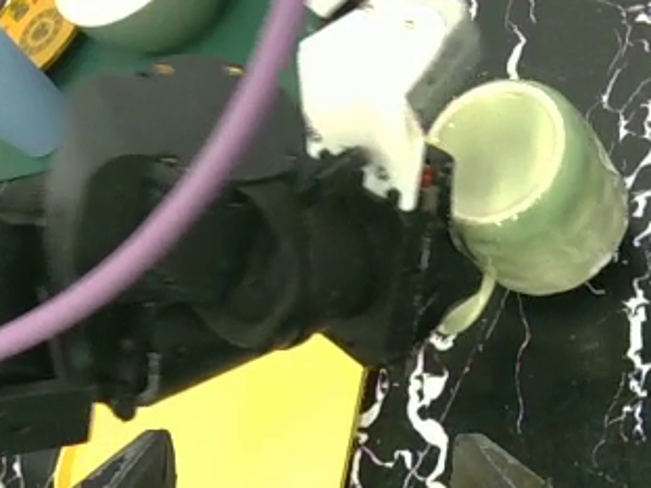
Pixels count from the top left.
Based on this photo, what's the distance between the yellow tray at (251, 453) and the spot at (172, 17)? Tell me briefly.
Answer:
Approximately 35.2 cm.
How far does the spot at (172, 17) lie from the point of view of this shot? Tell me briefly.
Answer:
Around 66.0 cm.
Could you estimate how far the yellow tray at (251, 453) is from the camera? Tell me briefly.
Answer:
Close to 50.1 cm.
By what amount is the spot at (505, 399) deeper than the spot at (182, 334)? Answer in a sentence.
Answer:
The spot at (505, 399) is 17.6 cm farther back.
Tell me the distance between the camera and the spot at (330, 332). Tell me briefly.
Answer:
Somewhere near 34.7 cm.
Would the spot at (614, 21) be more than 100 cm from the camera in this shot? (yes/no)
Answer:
no
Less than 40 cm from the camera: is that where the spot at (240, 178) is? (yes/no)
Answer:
yes
